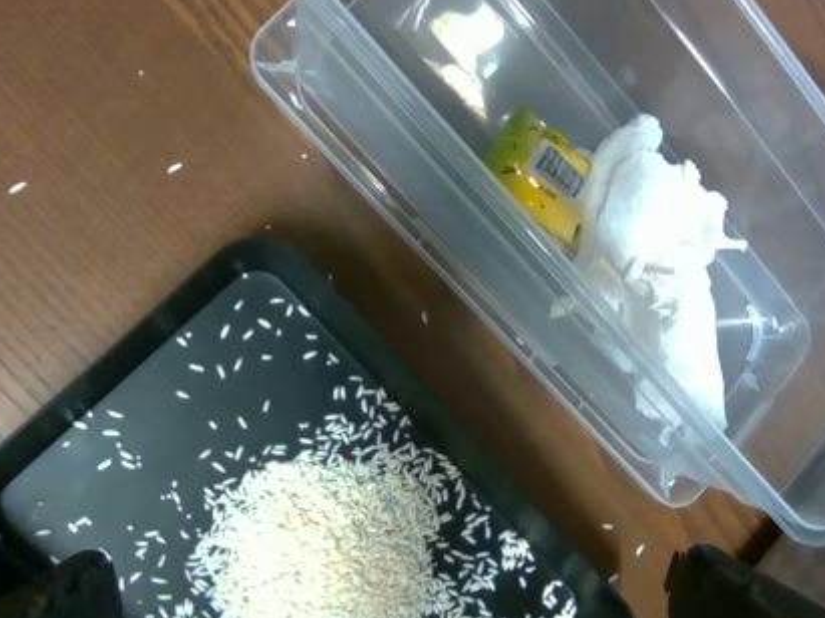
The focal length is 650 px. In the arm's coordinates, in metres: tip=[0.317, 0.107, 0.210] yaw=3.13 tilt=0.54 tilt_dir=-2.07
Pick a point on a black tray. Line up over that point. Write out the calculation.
Black tray: pixel (21, 494)
Going straight down, the gripper lands at: (259, 430)
Gap right in the image ~ -0.101 m
Gap up in the image ~ -0.026 m
Image right, in the arm's axes = (cos(yaw), sin(yaw)) = (cos(3.13), sin(3.13)) = (-1.000, 0.012)
Image up, in the arm's axes = (-sin(yaw), cos(yaw)) = (-0.012, -1.000)
Move = gap right * image right + gap up * image up = -0.101 * (-1.000, 0.012) + (-0.026) * (-0.012, -1.000) = (0.101, 0.025) m
Goal = tip + move = (0.317, 0.107) + (0.101, 0.025) = (0.418, 0.132) m
Length of the move = sqrt(0.101**2 + 0.025**2) = 0.104 m
Lined up already (within 0.02 m)? 0.104 >= 0.02, so no
